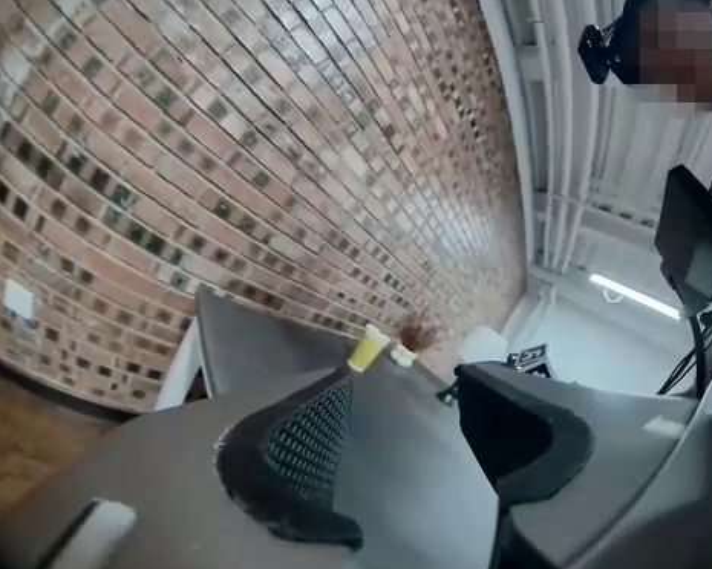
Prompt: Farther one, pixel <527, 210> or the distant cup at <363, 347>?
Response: pixel <527, 210>

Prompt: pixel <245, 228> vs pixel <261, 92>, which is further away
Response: pixel <245, 228>

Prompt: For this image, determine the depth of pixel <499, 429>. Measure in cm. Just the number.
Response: 8

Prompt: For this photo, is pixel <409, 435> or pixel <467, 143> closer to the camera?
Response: pixel <409, 435>

